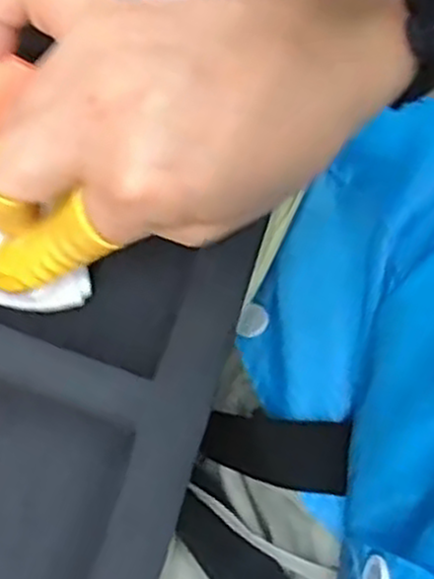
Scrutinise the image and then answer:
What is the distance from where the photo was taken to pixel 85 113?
0.657ft

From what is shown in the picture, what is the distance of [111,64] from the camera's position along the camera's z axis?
20.2 cm

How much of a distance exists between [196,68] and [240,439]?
226 millimetres

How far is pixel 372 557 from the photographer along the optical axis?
0.279m

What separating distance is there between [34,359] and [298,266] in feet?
0.697

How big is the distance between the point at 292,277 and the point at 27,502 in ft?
0.701

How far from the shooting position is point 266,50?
0.708 ft

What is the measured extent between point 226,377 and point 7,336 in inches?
9.08

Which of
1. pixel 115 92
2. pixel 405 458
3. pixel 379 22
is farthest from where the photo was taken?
pixel 405 458

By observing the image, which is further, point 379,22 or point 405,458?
point 405,458

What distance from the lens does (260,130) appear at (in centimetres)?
21.1

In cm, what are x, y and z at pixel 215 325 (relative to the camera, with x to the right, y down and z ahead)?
(-0.1, 1.2, 25.9)

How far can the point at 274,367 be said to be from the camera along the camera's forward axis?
0.403m

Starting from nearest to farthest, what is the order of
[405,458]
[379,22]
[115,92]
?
1. [115,92]
2. [379,22]
3. [405,458]

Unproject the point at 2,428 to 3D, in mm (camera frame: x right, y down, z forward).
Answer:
(-70, 45, 249)

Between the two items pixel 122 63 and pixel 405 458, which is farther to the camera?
pixel 405 458

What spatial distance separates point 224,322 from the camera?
0.260m

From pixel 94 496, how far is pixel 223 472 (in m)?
0.178

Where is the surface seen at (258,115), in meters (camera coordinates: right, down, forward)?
(0.011, -0.047, 0.211)

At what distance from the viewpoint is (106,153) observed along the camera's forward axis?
20.0 cm

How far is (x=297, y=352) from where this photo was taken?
0.402m

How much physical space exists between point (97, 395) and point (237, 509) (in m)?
0.193
